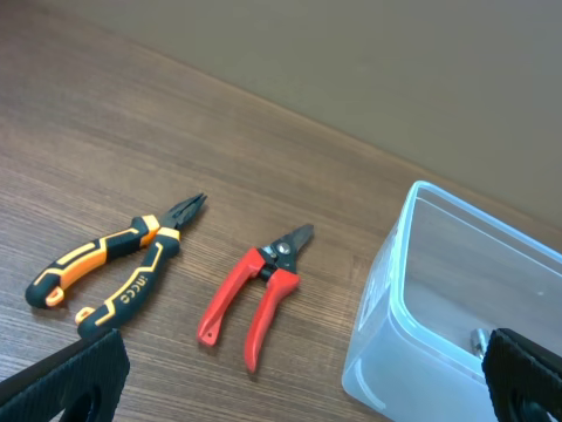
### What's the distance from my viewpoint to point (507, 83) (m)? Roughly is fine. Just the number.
0.53

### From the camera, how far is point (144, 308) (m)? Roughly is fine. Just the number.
0.27

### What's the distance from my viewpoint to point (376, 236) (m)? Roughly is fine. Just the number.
0.43

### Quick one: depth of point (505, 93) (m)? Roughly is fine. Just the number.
0.54

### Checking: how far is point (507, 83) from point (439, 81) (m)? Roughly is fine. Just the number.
0.10

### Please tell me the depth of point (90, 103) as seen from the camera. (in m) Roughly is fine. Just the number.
0.43

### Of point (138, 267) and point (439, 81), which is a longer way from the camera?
point (439, 81)

